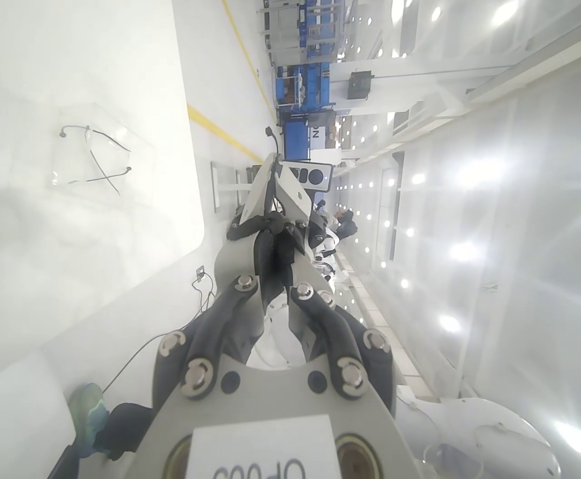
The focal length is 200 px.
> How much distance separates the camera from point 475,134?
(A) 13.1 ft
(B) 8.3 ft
A
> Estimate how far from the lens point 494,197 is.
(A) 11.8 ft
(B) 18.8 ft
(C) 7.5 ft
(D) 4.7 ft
A
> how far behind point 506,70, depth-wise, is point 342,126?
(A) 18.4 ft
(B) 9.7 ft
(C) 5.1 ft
B
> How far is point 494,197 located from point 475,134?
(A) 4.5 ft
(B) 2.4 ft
A
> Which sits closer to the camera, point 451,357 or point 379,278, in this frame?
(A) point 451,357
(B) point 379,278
A
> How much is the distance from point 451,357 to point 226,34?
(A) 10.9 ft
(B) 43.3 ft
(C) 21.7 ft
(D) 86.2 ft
C
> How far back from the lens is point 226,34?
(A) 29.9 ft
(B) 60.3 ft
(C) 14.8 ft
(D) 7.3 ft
D
